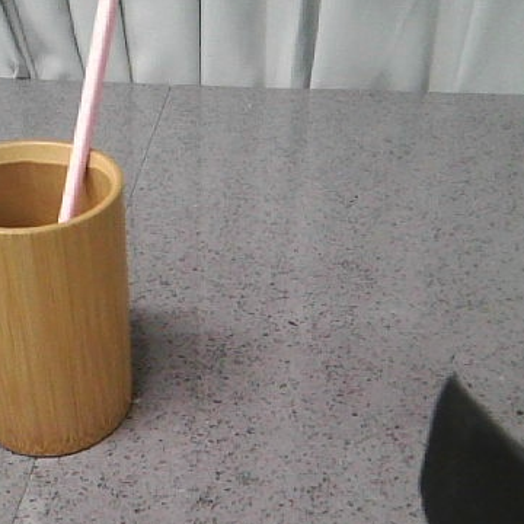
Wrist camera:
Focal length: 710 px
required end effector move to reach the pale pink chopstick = Left: 1.2 inches / up: 2.6 inches / forward: 8.5 inches.
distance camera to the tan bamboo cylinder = 11.3 inches.
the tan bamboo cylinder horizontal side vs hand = Left.
